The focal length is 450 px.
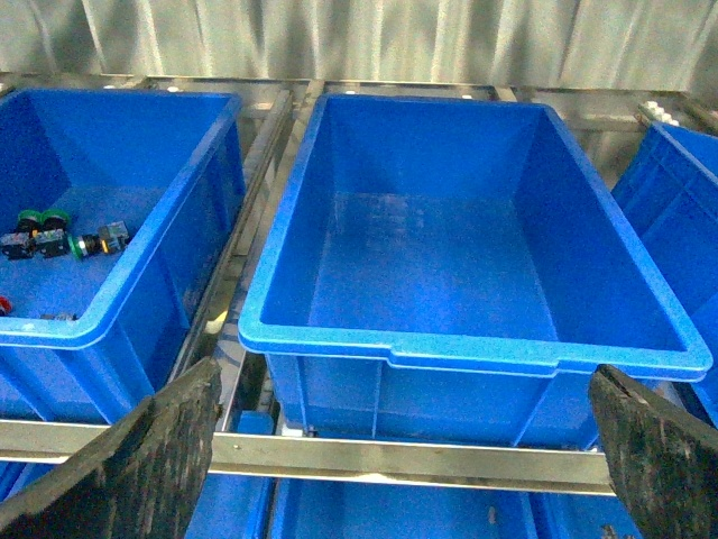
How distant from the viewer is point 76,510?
0.060 metres

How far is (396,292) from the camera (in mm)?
615

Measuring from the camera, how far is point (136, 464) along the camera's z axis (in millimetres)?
70

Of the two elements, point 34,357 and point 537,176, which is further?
point 537,176

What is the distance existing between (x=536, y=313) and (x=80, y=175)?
767 mm

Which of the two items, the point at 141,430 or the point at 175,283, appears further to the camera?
the point at 175,283

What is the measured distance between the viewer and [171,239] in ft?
1.546

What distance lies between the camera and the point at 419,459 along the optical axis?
41.1cm

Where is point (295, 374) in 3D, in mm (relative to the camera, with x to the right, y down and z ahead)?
(-52, 84, 374)

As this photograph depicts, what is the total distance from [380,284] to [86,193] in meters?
0.540

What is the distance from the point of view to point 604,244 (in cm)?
45.8

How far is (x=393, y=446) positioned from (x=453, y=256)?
342mm

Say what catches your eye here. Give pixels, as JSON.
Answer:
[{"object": "empty big blue plastic box", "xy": [471, 348]}, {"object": "tiny red button", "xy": [6, 303]}]

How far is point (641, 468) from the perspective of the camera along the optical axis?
0.276 feet

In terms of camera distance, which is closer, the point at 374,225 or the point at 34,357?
the point at 34,357

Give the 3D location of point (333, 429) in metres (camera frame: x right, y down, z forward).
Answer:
(-0.024, 0.157, 0.452)

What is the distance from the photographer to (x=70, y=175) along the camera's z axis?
767 mm

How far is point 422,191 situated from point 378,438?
46.5 cm
